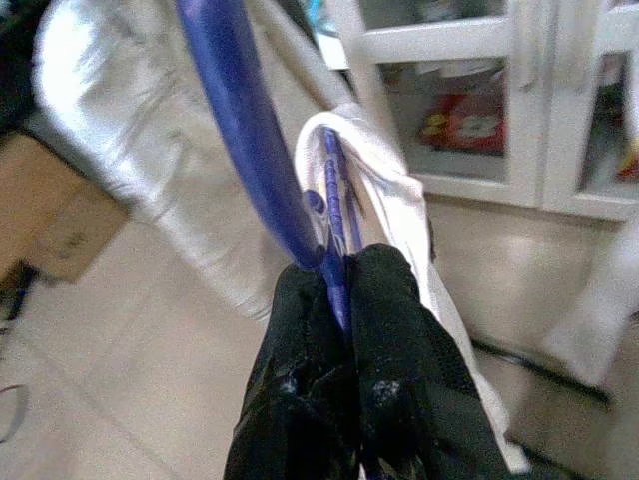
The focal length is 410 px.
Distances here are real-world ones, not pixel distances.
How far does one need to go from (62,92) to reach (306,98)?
297mm

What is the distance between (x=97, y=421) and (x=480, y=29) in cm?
108.4

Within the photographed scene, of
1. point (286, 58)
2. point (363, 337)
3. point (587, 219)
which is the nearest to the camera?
point (363, 337)

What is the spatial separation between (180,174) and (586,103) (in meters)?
0.628

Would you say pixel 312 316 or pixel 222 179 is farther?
pixel 222 179

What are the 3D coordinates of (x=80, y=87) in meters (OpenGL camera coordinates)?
(-0.152, 0.094, -0.254)

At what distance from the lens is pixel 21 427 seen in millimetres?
918

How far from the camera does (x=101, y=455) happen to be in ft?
2.806

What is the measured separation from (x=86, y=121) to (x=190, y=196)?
89mm

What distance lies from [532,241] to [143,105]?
90.2 centimetres

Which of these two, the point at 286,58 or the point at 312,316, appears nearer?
the point at 312,316

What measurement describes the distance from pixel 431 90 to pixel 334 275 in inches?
31.22

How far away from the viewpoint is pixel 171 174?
0.304 m

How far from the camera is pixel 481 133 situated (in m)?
0.888

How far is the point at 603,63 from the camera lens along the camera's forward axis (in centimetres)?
57.3

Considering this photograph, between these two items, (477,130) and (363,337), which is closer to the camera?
(363,337)

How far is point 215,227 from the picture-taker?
35.2 cm

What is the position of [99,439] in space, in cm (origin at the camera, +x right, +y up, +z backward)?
(-48.2, -44.3, -87.3)

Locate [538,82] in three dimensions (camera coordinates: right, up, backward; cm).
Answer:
(34.7, 24.4, -64.0)

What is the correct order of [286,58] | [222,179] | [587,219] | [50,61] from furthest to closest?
[587,219] > [286,58] > [222,179] > [50,61]

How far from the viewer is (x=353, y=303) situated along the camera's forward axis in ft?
0.241

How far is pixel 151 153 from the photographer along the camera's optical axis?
0.290m

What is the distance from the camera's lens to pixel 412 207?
6.31 inches
